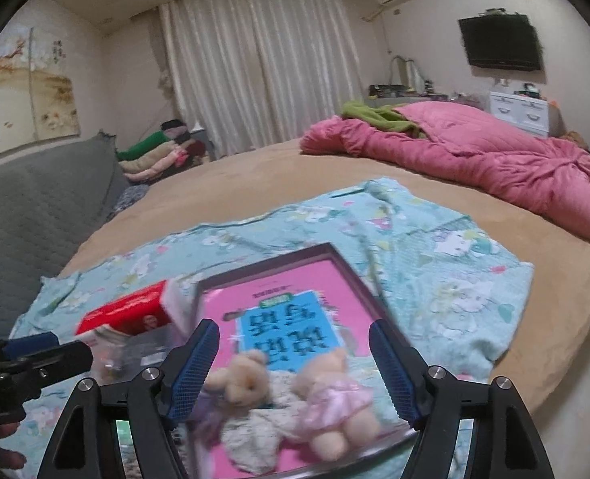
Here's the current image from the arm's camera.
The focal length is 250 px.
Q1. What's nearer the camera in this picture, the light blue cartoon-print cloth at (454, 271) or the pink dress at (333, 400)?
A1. The pink dress.

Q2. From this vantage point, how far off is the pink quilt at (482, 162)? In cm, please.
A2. Looks like 49.6 cm.

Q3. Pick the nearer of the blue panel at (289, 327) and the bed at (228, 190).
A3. The closer one is the blue panel.

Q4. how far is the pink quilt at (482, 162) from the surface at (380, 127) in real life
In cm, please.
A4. It comes to 51.8 cm.

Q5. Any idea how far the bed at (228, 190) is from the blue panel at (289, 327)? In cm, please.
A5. Around 72.6 cm, point to point.

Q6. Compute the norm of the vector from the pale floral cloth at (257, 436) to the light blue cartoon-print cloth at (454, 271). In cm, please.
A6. Around 32.4 cm.

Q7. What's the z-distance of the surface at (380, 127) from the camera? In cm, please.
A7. It's roughly 92.2 cm from the lens.

